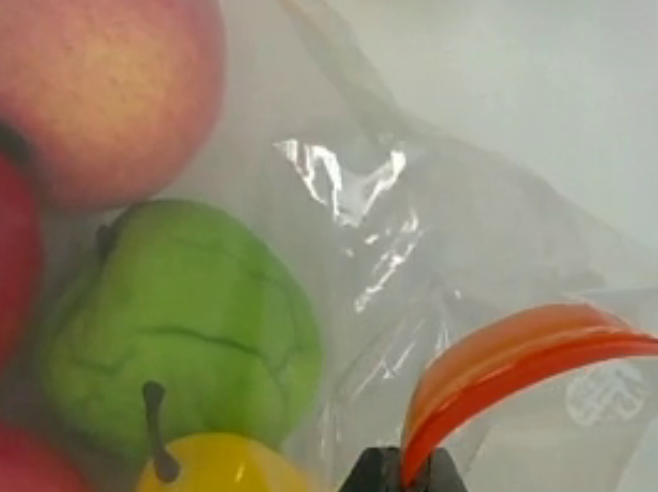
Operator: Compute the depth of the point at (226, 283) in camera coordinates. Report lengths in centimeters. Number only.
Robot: 23
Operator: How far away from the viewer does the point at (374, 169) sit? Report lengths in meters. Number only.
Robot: 0.32
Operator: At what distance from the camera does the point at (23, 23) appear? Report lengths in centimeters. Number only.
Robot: 22
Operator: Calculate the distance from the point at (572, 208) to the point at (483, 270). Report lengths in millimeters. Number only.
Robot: 49
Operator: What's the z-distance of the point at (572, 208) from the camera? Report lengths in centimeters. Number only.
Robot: 36
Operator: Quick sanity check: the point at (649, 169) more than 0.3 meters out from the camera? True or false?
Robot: true
